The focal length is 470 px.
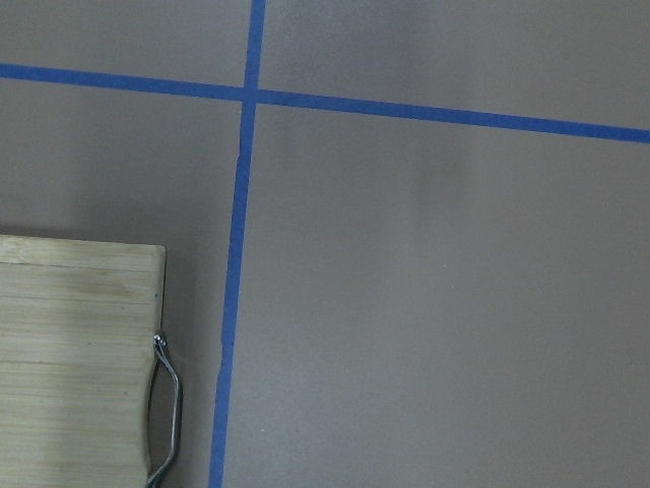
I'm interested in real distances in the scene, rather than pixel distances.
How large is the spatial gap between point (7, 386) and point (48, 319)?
5.4cm

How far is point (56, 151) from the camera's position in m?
0.339

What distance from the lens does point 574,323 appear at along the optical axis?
0.363 meters

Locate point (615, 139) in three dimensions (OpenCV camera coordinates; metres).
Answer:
(0.225, -0.080, 0.363)

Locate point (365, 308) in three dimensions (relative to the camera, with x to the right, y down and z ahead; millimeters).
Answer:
(29, 50, 353)

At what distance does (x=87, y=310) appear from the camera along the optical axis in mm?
323

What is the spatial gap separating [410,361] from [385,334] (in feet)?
0.092

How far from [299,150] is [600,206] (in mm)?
237

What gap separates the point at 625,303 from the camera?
0.365m

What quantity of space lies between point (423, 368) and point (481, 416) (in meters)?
0.059

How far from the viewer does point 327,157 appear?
0.351m

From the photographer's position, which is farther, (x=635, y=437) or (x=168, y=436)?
(x=635, y=437)

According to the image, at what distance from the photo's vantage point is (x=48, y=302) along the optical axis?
32.2cm

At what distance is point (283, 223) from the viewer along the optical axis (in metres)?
0.349

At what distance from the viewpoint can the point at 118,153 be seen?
13.45 inches

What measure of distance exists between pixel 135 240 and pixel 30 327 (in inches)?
3.54

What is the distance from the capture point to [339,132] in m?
0.351

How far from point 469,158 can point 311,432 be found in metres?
0.239

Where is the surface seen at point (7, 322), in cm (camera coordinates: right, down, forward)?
(-21.8, 5.5, 32.1)
